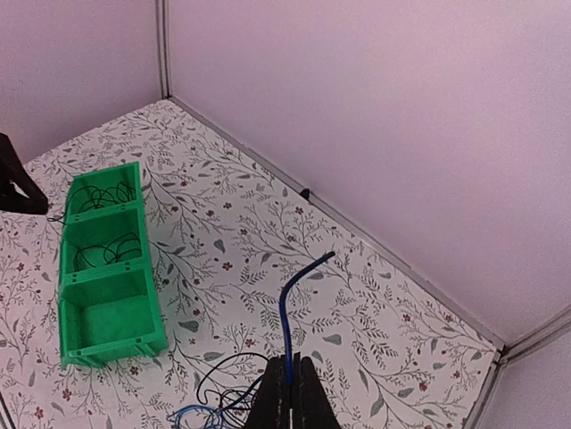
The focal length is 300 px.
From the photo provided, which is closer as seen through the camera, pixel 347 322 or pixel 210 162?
pixel 347 322

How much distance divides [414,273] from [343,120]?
1.061ft

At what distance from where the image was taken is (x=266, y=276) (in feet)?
1.679

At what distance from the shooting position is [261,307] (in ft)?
1.548

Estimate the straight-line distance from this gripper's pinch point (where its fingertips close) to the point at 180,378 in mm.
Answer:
371

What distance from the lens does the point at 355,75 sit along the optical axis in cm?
46.1

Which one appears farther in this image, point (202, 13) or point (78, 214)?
point (202, 13)

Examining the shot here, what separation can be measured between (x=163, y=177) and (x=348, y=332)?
0.497 meters

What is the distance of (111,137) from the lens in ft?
2.360

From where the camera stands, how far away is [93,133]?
725mm

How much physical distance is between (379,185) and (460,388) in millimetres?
395

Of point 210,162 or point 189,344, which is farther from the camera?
point 210,162

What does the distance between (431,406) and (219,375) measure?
33.5 cm

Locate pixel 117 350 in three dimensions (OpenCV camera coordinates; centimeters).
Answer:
(-22.3, 18.1, 32.9)

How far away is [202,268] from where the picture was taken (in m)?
0.506

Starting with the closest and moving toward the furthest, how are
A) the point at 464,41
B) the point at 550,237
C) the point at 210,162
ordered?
the point at 464,41 → the point at 550,237 → the point at 210,162

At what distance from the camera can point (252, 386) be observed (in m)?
0.382

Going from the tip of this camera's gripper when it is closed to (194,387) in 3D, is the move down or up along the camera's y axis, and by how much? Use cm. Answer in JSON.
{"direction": "down", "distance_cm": 19.6}

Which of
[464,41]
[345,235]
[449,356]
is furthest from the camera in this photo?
[345,235]

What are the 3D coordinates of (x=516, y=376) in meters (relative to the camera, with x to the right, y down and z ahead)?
(0.428, 0.306, 0.398)

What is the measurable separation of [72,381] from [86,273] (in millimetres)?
173

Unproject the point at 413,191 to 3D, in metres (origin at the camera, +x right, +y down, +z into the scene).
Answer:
(0.219, -0.036, 0.495)

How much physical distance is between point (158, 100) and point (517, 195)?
102.2 centimetres

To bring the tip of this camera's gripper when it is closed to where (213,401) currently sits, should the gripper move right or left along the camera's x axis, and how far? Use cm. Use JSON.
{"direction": "left", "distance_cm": 10.4}

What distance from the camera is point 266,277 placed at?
1.679 ft

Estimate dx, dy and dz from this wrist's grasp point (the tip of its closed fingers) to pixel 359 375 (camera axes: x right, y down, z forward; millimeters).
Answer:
(109, 197, 318)

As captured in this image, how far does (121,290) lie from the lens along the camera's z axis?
1.369ft
